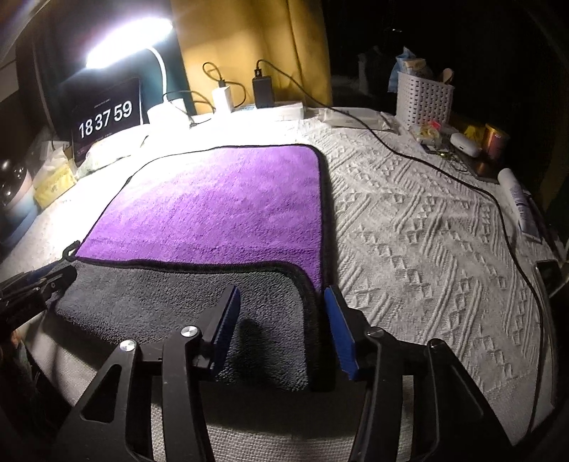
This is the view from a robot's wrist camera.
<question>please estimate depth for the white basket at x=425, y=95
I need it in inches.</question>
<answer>11.0 inches</answer>
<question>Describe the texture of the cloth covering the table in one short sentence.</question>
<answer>The cloth has a raised, quilted-looking woven pattern.</answer>
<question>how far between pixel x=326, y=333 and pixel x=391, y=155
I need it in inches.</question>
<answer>10.7 inches</answer>
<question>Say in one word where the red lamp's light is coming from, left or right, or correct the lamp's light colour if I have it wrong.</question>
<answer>White</answer>
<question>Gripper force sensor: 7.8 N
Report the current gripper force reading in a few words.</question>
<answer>It reads 7.8 N.</answer>
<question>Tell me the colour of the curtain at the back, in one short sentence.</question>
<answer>The curtain at the back is yellow.</answer>
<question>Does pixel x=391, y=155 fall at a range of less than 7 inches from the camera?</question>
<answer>No</answer>
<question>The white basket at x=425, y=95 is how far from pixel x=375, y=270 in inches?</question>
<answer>14.2 inches</answer>
